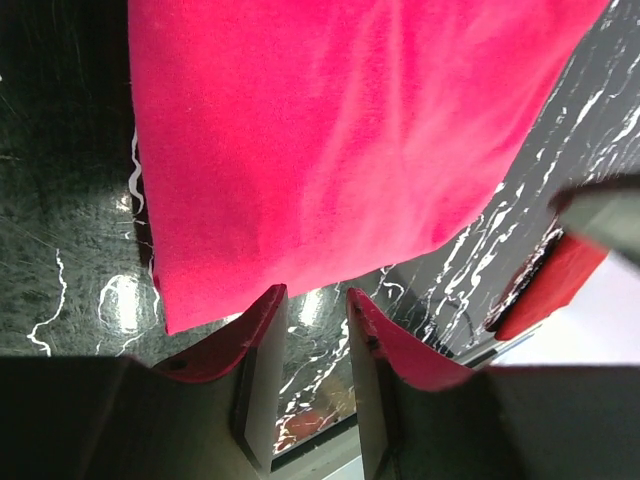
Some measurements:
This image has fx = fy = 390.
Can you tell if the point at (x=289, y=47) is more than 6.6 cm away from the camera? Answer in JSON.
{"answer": true}
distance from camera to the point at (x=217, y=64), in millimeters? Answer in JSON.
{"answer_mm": 115}
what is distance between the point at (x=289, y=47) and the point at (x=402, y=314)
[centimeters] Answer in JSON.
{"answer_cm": 26.9}
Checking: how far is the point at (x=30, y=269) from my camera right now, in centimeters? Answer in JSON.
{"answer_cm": 13.4}
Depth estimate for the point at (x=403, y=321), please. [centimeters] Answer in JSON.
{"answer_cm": 36.0}
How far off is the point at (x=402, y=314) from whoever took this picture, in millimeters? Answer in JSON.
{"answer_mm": 349}
